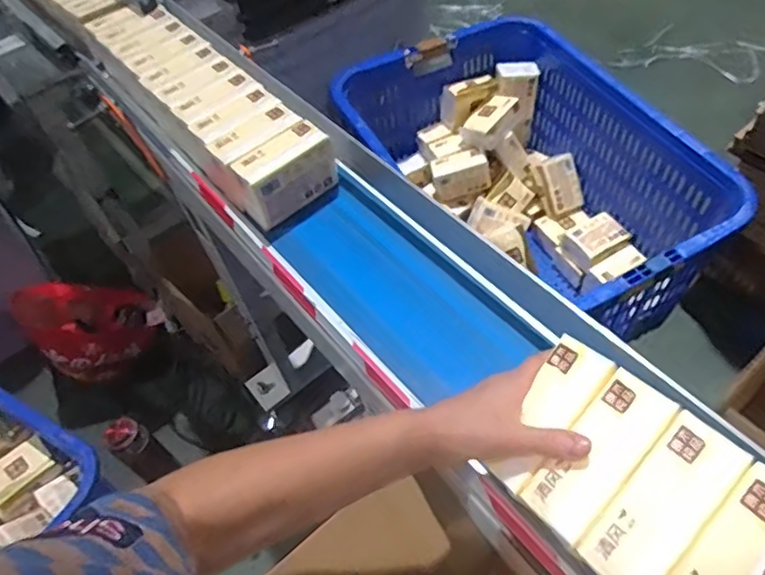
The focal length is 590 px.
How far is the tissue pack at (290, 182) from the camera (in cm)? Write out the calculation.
Endpoints: (242, 207), (333, 150)
Actual size ≈ 13.9 cm
Size in the image = √((333 - 242)² + (207 - 150)²) = 107 px
Distance = focal length · actual size / size in the image = 590 · 13.9 / 107 = 76.6 cm
